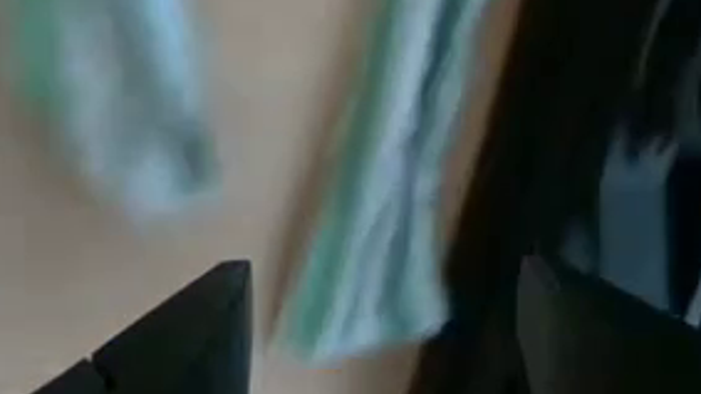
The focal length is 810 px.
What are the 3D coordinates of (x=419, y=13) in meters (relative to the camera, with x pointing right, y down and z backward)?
(0.011, -0.029, -0.125)

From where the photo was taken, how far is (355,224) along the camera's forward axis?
0.13 meters

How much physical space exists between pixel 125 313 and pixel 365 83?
0.167 feet

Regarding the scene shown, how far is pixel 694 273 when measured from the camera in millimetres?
190

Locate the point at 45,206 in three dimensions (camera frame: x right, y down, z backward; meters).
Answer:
(-0.041, 0.001, -0.106)

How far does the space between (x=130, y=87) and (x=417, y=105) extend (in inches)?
1.97

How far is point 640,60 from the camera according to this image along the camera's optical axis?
0.489 ft

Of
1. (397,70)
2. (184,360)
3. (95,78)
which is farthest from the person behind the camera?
(397,70)

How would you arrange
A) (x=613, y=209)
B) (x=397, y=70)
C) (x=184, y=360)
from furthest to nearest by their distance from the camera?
(x=613, y=209) > (x=397, y=70) > (x=184, y=360)

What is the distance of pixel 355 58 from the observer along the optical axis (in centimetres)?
12.4

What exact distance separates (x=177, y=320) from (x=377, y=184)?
0.06 m

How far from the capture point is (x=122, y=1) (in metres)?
0.10

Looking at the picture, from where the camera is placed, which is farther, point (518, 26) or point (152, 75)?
point (518, 26)

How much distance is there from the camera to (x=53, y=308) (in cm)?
11.2

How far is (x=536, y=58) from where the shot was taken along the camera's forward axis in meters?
0.14

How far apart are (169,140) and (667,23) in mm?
94

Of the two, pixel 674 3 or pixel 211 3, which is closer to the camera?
pixel 211 3

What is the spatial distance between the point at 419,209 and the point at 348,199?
1.6 cm

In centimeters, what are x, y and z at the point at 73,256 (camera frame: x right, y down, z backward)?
(-3.9, 0.8, -11.1)

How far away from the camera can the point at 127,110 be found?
10.2cm

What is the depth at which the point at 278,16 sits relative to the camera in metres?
0.11

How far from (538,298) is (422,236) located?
46 mm

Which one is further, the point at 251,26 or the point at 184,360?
the point at 251,26
